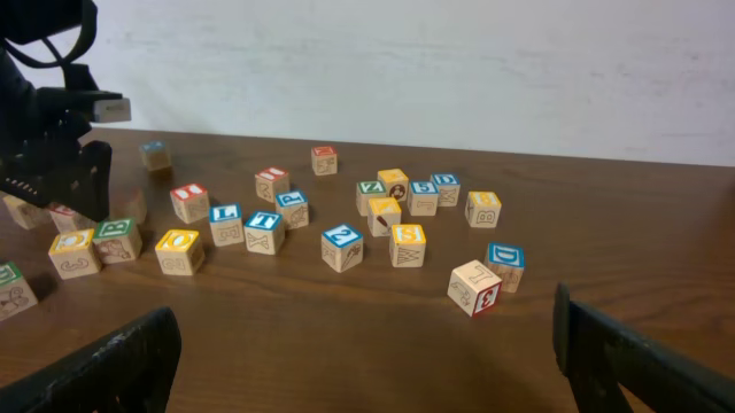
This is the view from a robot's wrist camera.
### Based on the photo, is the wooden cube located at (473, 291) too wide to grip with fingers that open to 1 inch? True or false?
true

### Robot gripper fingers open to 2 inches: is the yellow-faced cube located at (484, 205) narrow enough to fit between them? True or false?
true

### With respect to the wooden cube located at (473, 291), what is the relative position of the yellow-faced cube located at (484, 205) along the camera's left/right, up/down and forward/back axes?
right 1.6 inches, up 2.7 inches, forward 4.1 inches

